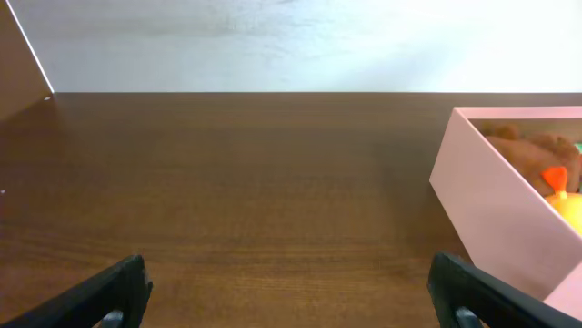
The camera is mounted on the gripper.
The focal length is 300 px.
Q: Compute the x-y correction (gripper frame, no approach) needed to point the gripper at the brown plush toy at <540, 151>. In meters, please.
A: 0.237 m to the right, then 0.039 m down
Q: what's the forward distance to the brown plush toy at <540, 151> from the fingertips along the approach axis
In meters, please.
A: 0.186 m
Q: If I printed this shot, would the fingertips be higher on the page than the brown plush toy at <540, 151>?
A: no
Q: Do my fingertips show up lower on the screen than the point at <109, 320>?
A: no
